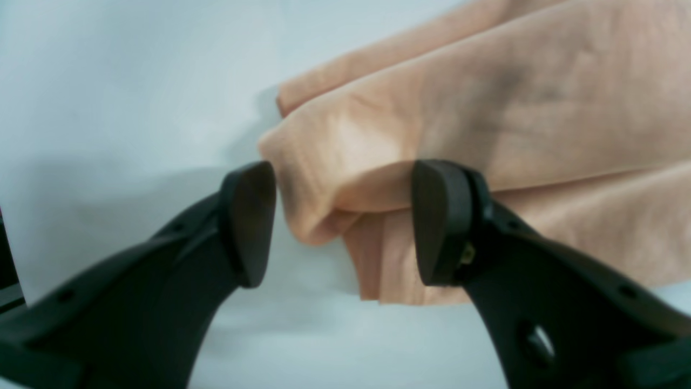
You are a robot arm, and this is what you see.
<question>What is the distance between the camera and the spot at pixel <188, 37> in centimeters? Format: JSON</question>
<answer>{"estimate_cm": 15.4}</answer>
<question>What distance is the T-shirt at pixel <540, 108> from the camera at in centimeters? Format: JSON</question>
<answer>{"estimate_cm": 11.3}</answer>
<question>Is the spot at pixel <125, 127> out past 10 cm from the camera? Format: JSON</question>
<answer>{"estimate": true}</answer>
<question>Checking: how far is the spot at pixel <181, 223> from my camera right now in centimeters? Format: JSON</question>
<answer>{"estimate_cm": 7.8}</answer>
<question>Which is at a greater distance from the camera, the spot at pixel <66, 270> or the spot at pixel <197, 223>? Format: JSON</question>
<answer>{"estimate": "spot at pixel <66, 270>"}</answer>
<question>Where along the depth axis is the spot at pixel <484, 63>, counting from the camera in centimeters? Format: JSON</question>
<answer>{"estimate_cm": 11.3}</answer>
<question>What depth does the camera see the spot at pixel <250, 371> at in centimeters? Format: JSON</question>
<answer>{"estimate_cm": 19.1}</answer>
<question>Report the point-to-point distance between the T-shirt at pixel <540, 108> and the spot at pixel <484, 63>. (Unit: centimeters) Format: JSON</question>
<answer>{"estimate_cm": 2.8}</answer>
